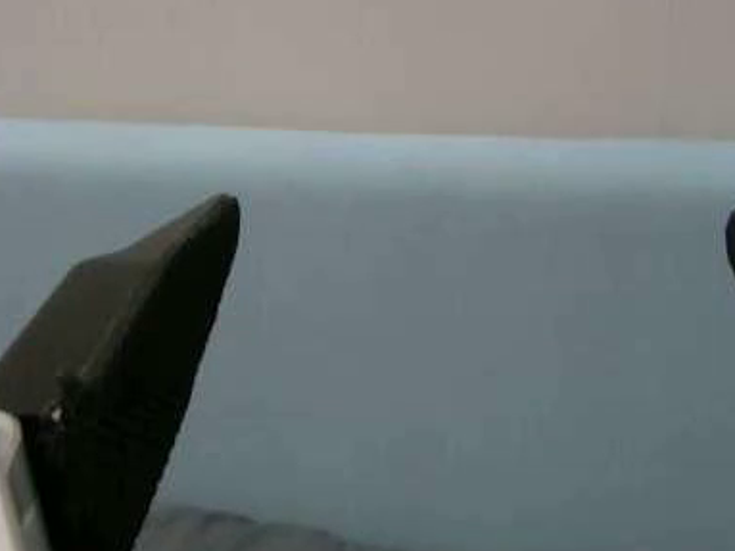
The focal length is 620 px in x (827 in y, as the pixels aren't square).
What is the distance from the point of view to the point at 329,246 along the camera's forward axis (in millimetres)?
725

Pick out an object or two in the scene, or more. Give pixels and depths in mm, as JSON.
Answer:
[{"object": "sofa", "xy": [474, 340], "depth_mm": 684}]

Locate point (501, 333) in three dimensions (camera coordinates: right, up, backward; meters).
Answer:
(0.147, -0.047, -0.673)

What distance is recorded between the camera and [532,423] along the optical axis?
0.679 m

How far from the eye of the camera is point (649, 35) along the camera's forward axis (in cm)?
68.0

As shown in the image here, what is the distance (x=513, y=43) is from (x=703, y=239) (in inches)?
10.95

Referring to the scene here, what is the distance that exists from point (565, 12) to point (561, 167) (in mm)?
161

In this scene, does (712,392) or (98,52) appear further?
(98,52)

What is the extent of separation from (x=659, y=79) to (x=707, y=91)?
0.055 metres

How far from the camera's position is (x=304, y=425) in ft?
2.529

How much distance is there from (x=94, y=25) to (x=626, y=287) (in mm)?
736

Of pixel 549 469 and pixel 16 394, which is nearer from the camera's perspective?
pixel 16 394

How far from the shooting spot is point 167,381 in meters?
0.112

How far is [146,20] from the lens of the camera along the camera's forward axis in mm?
852

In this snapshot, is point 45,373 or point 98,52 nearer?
point 45,373

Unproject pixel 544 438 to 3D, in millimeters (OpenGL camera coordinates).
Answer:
(195, -135, -678)

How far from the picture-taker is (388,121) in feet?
2.616

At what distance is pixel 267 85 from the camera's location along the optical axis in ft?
2.717
